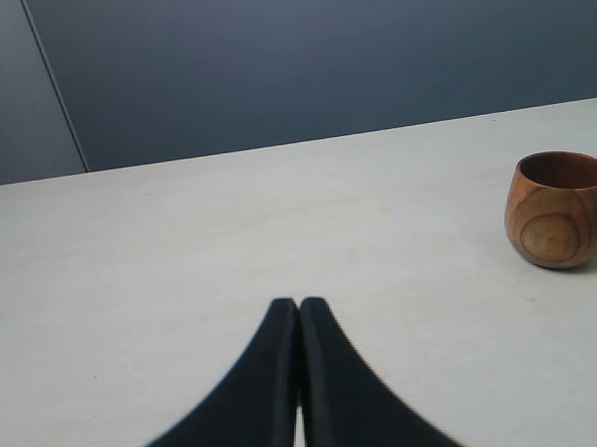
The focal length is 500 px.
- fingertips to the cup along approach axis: 239 mm
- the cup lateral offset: 191 mm right
